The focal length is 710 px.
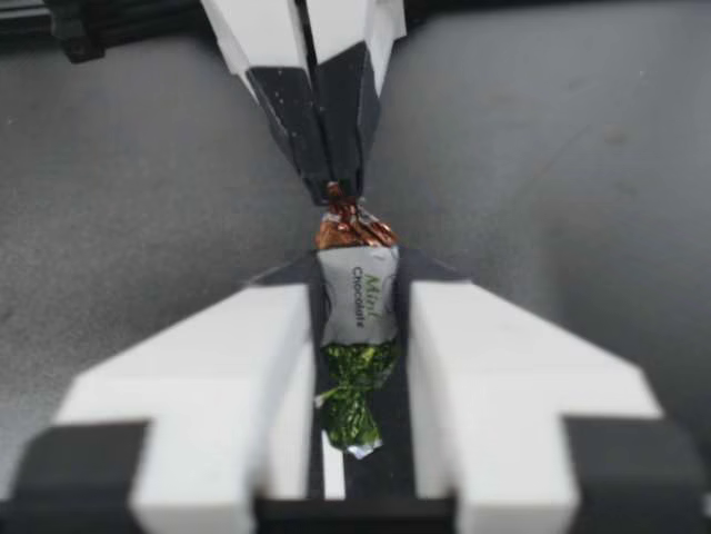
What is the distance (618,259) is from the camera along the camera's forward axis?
40.7 cm

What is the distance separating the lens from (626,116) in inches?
18.63

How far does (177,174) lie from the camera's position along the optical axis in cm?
45.8

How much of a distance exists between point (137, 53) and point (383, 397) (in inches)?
13.17

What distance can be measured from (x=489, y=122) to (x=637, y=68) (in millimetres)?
121

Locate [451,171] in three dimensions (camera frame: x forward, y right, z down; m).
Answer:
(0.451, 0.063, -0.067)

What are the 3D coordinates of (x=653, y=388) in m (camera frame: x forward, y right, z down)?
(0.361, 0.154, 0.057)

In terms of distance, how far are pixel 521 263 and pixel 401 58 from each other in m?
0.195

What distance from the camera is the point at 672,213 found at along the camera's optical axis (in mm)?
426

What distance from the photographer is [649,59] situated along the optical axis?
1.657 ft

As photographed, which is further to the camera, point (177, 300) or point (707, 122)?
point (707, 122)

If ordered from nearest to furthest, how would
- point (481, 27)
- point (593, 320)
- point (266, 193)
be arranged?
point (593, 320) < point (266, 193) < point (481, 27)

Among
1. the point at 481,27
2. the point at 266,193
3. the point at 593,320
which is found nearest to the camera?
the point at 593,320

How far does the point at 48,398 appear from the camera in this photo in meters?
0.371

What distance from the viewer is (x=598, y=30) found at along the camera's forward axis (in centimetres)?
52.5

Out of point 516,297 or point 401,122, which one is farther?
point 401,122

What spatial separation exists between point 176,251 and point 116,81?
0.169m

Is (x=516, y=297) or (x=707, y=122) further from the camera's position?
(x=707, y=122)

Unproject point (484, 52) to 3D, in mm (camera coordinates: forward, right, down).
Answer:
(516, 97, -164)

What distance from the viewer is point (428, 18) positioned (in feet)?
1.775

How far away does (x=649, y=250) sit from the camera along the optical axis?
0.410 metres

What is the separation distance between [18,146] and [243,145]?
154 mm

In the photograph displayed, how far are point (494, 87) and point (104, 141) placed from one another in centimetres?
27.0
